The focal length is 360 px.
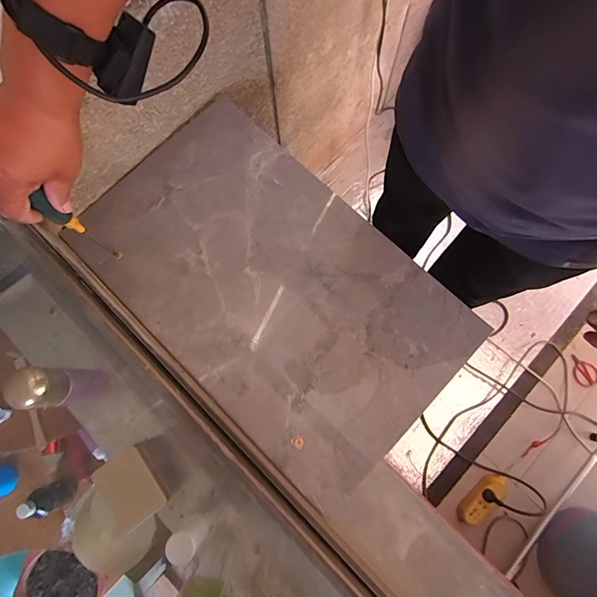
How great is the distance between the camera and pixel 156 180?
1.993 ft

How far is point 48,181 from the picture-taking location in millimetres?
353

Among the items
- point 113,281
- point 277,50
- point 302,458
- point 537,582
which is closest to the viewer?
point 302,458

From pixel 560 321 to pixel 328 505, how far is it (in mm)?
1082

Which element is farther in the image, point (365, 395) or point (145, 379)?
point (365, 395)

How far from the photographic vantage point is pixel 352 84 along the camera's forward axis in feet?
3.338

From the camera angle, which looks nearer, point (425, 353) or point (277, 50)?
point (425, 353)

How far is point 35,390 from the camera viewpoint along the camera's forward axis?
0.377 metres

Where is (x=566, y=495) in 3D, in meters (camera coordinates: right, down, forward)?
(0.740, 0.544, 1.007)

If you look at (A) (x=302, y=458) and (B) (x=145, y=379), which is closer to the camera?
(B) (x=145, y=379)

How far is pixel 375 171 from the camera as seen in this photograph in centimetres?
126.9

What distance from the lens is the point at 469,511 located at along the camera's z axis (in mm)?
1036

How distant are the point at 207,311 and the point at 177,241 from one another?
0.125 meters

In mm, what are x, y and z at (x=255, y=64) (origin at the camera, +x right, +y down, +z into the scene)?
(-81, -436, 680)

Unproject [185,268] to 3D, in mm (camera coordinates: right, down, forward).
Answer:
(-178, -48, 571)

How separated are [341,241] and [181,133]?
33.2 centimetres

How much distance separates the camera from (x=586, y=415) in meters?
1.134

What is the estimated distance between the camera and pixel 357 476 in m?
0.507

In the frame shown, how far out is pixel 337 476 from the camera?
50.7cm

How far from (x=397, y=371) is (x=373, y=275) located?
0.150 metres

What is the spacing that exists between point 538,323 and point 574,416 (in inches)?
12.48

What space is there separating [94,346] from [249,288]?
0.843 feet

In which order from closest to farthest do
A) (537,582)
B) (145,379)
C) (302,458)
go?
1. (145,379)
2. (302,458)
3. (537,582)
